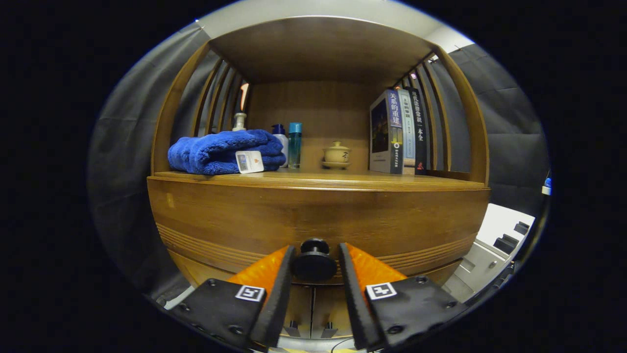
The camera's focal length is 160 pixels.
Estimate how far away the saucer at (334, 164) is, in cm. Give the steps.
Actual size ≈ 7.4 cm
Opposite edges: (322, 164), (348, 165)
Size in pixels = √((348 - 322)² + (165 - 164)²) = 26 px
Depth = focal length × actual size / size in pixels = 160 × 7.4 / 26 = 45.5 cm
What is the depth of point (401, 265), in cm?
16.7
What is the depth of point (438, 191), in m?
0.16
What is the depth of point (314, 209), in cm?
16.2
